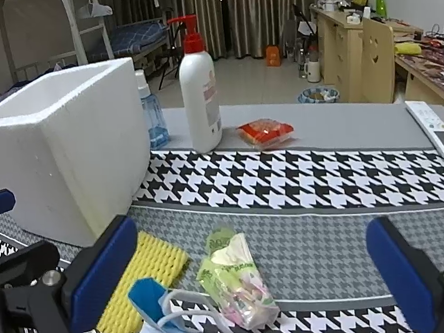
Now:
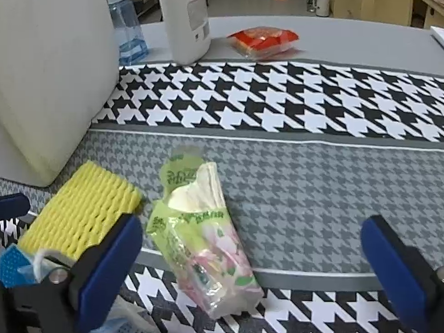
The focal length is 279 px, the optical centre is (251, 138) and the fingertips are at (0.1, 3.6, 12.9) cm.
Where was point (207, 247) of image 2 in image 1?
[242, 286]
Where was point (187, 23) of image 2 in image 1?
[206, 120]
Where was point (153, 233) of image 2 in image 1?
[201, 281]
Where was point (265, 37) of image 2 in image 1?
[267, 131]
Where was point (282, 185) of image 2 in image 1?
[286, 246]
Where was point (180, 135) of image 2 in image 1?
[209, 212]
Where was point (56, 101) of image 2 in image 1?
[111, 185]
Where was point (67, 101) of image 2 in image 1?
[118, 184]
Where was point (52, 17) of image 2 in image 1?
[107, 119]
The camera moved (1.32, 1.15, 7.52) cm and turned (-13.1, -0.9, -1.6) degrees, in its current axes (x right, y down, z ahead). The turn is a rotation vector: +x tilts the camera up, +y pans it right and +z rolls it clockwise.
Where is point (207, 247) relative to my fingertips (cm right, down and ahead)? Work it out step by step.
Match in image 1: (242, 286)
Lens distortion: large, but it has little effect on this depth
With the camera's turn undone = (242, 286) rotated by (13.1, 0.9, 1.6) degrees = (244, 212)
Disparity in x = 244 - 207 = 37 px
Pixels from centre = 244 - 251 = -7 px
Depth = (focal length * move right - pixels from centre * move ahead) / disparity = (279 * 1.32 - (-7) * 7.52) / 37 = (368.28 - (-52.64)) / 37 = 420.92 / 37 = 11.4 cm
Right of the camera: about -1.9 cm
Down from the camera: about 4.8 cm
From the fingertips = (right, down, depth) - fingertips = (-1.9, 4.8, 11.4) - (0.1, 3.6, 12.9) = (-2.0, 1.2, -1.5) cm
Between the fingers? maybe
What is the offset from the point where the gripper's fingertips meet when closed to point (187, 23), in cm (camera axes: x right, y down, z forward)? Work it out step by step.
Match in image 1: (206, 120)
Lens distortion: too large to triangulate
Depth: about 24.4 cm
Right of the camera: about -6.1 cm
Down from the camera: about -10.9 cm
From the fingertips = (right, down, depth) - fingertips = (-6.1, -10.9, 24.4) - (0.1, 3.6, 12.9) = (-6.2, -14.5, 11.5) cm
Between the fingers? no
